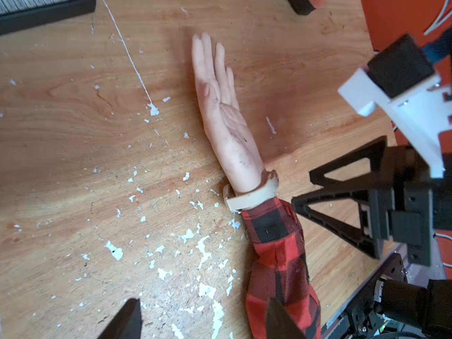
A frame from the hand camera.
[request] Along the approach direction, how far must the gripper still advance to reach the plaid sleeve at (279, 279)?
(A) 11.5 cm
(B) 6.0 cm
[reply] (A) 11.5 cm
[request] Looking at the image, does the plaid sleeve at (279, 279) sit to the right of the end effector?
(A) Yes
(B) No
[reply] (A) Yes
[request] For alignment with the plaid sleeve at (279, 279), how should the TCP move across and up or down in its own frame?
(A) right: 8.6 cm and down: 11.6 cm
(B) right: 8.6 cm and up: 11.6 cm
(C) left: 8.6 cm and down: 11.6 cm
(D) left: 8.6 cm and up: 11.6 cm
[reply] (A) right: 8.6 cm and down: 11.6 cm
